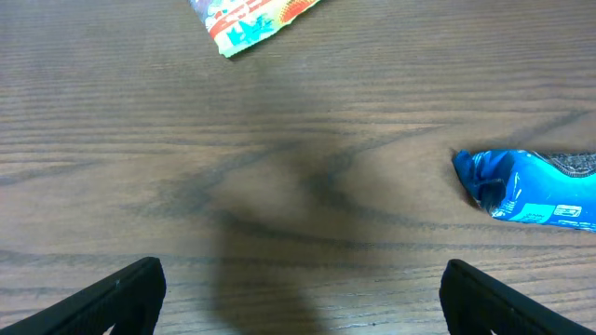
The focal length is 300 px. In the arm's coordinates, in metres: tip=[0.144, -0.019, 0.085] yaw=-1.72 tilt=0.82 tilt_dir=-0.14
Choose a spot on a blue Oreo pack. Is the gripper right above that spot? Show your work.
Blue Oreo pack: pixel (533, 187)
Going straight down, the gripper lands at: (298, 278)
Error right in the image ~ 0.128 m
Error up in the image ~ 0.047 m
Image right, in the arm's axes = (cos(yaw), sin(yaw)) = (cos(-1.72), sin(-1.72)) = (-0.149, -0.989)
Image up, in the arm's axes = (-sin(yaw), cos(yaw)) = (0.989, -0.149)
Move = error right * image right + error up * image up = 0.128 * (-0.149, -0.989) + 0.047 * (0.989, -0.149) = (0.027, -0.134) m
Target = tip + move = (0.144, -0.019) + (0.027, -0.134) = (0.171, -0.153) m
Distance to move = sqrt(0.027**2 + (-0.134)**2) = 0.137 m
Lined up (within 0.02 m)? 0.137 >= 0.02, so no
